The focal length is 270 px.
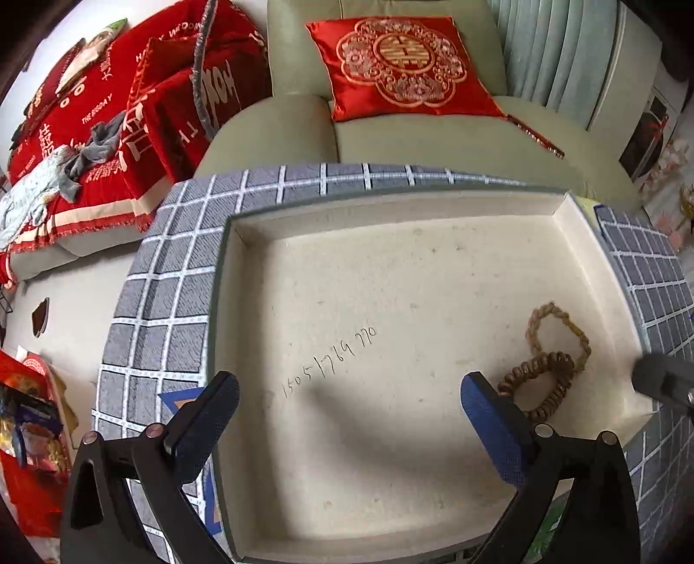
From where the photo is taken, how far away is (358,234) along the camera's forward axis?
0.190 m

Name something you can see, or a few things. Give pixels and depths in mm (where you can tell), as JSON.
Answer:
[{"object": "shallow beige tray", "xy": [226, 304], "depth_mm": 148}, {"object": "dark brown beaded bracelet", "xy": [538, 386]}, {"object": "red cushion", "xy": [399, 70], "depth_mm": 424}, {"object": "tan braided bracelet", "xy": [560, 334]}, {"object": "pale green sofa", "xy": [434, 143], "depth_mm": 408}]

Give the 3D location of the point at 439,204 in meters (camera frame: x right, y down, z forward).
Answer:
(0.066, -0.068, 0.182)

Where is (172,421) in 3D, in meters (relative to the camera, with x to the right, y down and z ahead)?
(-0.058, 0.041, 0.067)

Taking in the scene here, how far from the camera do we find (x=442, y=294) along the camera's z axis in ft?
0.543

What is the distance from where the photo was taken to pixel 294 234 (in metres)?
0.191

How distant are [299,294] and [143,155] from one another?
63.7cm

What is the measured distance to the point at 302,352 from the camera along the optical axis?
15.3 cm

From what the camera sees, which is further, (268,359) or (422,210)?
(422,210)

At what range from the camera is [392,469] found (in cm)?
12.0

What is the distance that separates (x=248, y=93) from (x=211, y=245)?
93.3 centimetres

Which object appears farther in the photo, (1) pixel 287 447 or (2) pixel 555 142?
(2) pixel 555 142

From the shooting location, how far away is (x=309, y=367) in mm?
148

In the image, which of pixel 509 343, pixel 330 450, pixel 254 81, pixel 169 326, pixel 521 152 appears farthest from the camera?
pixel 254 81

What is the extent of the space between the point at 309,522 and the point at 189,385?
115mm

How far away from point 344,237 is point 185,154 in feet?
1.859

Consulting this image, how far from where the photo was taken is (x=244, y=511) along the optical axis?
0.099 m

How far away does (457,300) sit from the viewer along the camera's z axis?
0.163m
